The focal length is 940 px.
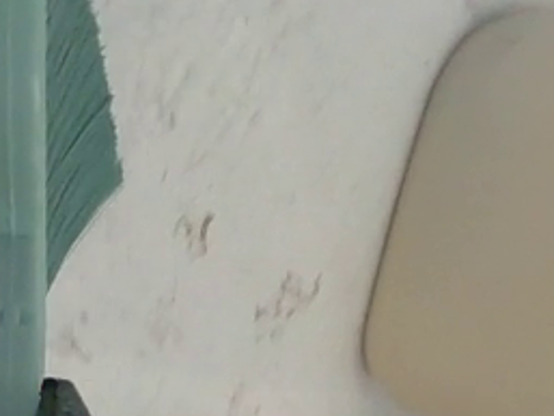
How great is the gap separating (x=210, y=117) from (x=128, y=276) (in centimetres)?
5.7

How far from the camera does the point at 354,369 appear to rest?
43.0 cm

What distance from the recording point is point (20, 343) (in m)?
0.11

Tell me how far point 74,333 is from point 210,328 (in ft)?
0.22

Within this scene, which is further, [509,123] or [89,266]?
[509,123]

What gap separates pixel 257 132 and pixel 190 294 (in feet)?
0.19

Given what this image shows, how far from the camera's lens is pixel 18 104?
118 millimetres

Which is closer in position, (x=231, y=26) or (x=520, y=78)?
(x=231, y=26)

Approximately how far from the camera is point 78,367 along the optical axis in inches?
11.45

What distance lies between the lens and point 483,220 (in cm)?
37.9

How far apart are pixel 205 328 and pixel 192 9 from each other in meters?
0.12

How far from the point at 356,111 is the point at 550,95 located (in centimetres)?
6.7

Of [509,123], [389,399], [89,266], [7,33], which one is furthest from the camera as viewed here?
[389,399]

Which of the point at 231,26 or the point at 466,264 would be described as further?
the point at 466,264

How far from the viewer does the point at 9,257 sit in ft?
0.38

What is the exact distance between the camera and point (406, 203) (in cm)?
40.2

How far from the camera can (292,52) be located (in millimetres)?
325

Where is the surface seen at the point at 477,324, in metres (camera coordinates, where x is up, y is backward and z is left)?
(-0.045, -0.383, -0.074)

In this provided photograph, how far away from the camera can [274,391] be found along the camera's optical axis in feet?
1.27

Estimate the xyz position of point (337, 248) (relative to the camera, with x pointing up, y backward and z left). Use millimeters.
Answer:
(-17, -387, -22)

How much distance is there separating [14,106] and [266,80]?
0.20m

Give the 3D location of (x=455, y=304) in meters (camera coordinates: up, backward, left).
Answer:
(-0.039, -0.389, -0.067)

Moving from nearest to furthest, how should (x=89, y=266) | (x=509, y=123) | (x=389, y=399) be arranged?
(x=89, y=266) → (x=509, y=123) → (x=389, y=399)
